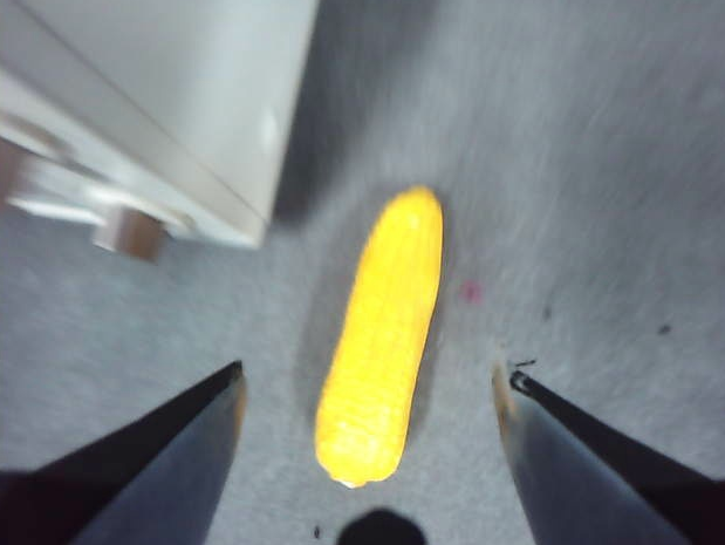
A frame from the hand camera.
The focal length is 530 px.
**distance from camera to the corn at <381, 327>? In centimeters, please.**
22.5 centimeters, roughly.

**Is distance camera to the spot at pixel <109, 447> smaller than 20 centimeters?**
Yes.

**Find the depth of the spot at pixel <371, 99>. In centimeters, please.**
Somewhere near 28.0 centimeters.

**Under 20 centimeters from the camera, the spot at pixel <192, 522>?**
Yes.

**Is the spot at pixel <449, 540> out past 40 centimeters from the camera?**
No.

